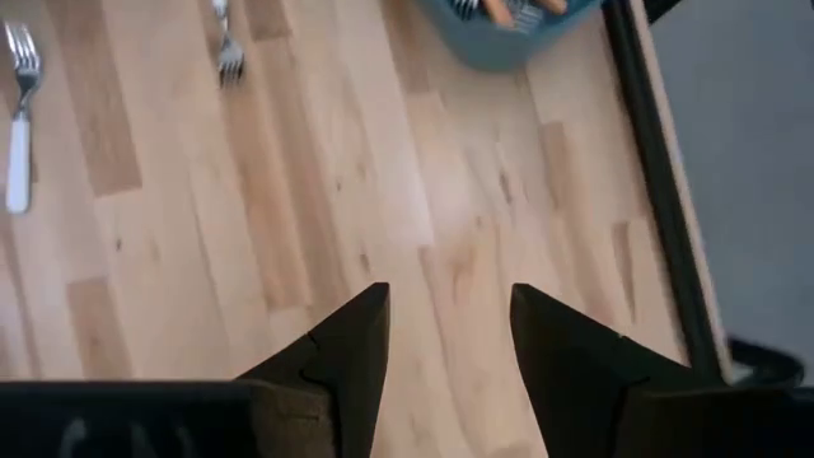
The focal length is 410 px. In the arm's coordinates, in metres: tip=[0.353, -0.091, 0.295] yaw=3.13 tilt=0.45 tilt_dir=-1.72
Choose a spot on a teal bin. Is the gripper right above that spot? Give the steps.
Teal bin: at (492, 48)
Spot straight below the gripper: (402, 274)
Error right in the picture: about 0.082 m
Error up in the picture: about 0.210 m
Picture right, in the arm's axes = (cos(yaw), sin(yaw)) = (cos(3.13), sin(3.13)) = (-1.000, 0.012)
Picture up, in the arm's axes = (-sin(yaw), cos(yaw)) = (-0.012, -1.000)
Move = error right * picture right + error up * picture up = 0.082 * (-1.000, 0.012) + 0.210 * (-0.012, -1.000) = (-0.085, -0.209) m
Goal = tip + move = (0.353, -0.091) + (-0.085, -0.209) = (0.268, -0.300) m
Length of the move = sqrt((-0.085)^2 + (-0.209)^2) = 0.226 m
Lined up (within 0.02 m)? 0.226 >= 0.02, so no
